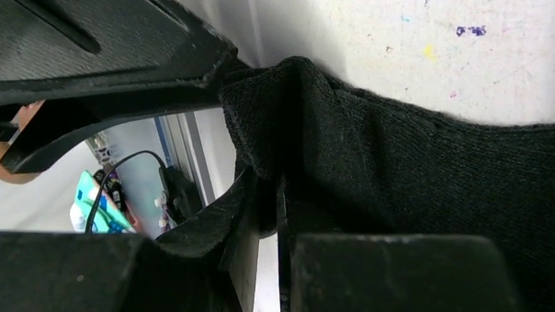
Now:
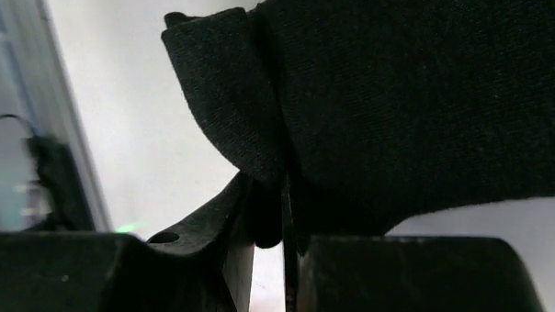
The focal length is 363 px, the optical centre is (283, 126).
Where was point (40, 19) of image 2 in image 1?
hidden
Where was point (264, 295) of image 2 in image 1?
on the gripper
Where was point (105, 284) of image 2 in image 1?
on the gripper
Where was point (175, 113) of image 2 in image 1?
hidden
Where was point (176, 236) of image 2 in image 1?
on the gripper
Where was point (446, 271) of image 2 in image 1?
on the gripper
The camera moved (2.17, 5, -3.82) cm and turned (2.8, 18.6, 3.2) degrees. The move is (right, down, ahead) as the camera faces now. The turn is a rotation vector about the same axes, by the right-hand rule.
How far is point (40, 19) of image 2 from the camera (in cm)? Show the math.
In image 1: hidden, so can't triangulate
Depth by eye ≈ 23.6 cm
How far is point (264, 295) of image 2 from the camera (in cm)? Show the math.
In image 1: it moves with the camera, so can't triangulate
Depth by eye ≈ 5.4 cm
